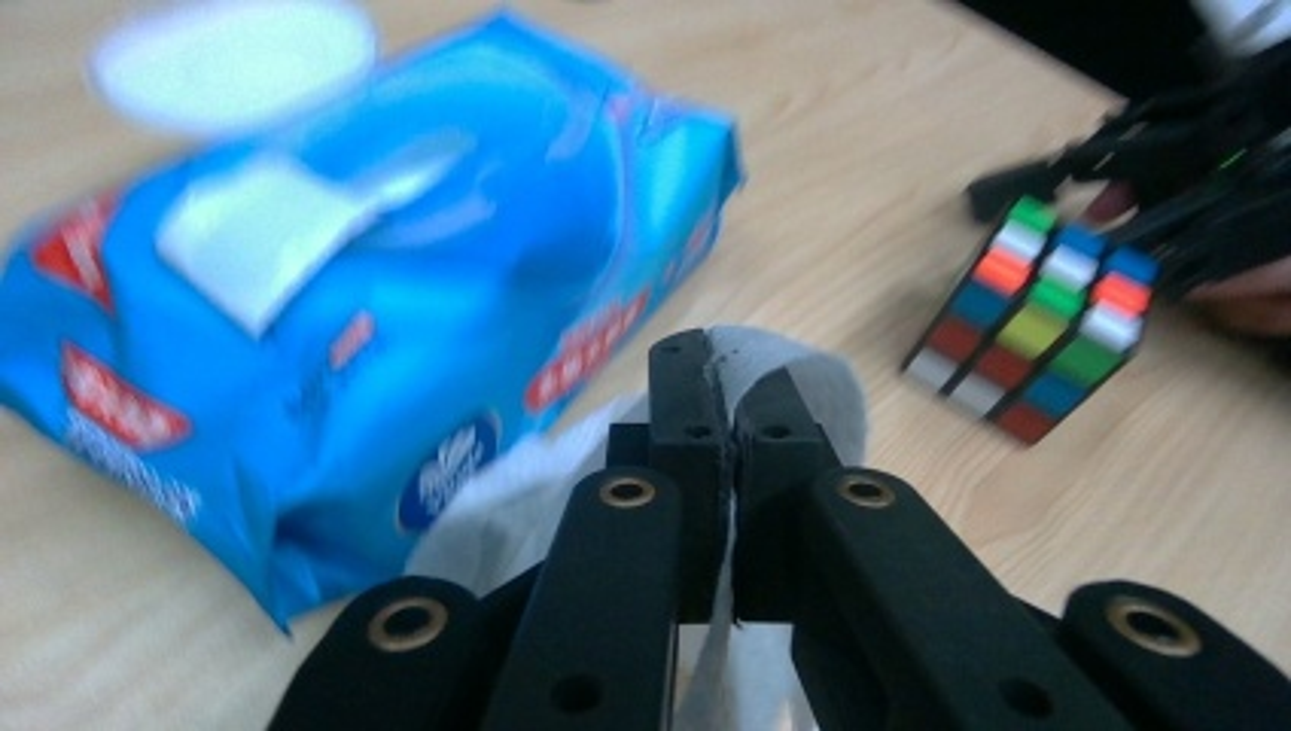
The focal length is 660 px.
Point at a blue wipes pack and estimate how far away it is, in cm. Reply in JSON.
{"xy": [315, 312], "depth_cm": 15.2}
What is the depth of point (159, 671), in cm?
16.4
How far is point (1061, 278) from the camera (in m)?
0.221
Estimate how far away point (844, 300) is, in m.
0.282
